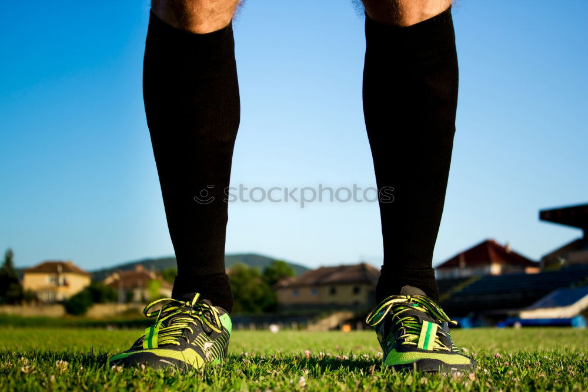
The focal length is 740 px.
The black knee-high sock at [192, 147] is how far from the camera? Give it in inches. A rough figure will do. 39 in.
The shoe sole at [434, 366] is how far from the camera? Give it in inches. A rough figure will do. 35 in.
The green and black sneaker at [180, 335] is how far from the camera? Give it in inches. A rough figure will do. 37 in.
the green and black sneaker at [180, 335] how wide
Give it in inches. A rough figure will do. 4 in.
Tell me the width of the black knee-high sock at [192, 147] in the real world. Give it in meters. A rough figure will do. 0.11 m.
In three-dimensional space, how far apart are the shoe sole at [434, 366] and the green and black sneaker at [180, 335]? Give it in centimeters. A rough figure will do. 32 cm.
